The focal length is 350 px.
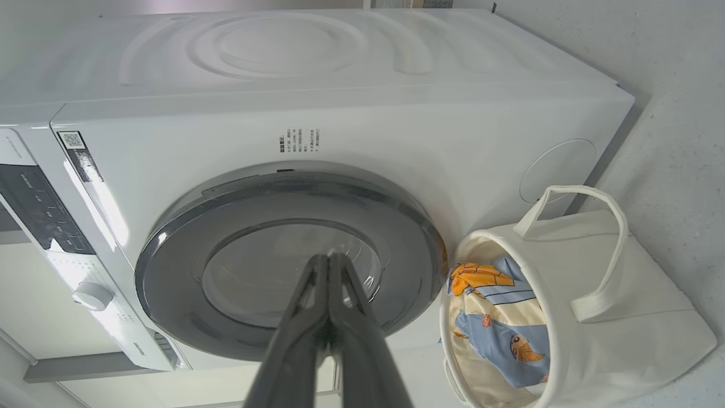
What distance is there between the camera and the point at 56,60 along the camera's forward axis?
0.481 metres

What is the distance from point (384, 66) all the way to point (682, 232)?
43.9cm

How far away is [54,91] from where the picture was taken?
0.392 metres

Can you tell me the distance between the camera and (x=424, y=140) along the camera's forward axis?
441 millimetres

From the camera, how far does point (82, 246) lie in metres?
0.449

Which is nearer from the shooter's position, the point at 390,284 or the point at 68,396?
the point at 390,284

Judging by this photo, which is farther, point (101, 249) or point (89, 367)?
point (89, 367)

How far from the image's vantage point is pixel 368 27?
0.655 meters

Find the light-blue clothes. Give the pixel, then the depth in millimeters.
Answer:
(499, 326), 477 millimeters

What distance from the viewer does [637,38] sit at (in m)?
0.495

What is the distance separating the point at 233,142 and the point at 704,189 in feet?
1.829

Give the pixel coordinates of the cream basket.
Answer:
[625, 299]

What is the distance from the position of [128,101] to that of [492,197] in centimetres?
50.4

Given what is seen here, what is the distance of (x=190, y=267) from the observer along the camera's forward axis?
47.9 cm

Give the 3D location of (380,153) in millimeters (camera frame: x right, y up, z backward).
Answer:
(22, 64, -441)

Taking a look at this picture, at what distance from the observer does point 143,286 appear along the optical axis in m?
0.461

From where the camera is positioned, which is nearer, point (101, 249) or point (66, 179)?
point (66, 179)

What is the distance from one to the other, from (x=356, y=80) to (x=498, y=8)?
1.706 ft

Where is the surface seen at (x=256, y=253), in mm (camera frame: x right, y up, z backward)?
(-167, -80, -526)
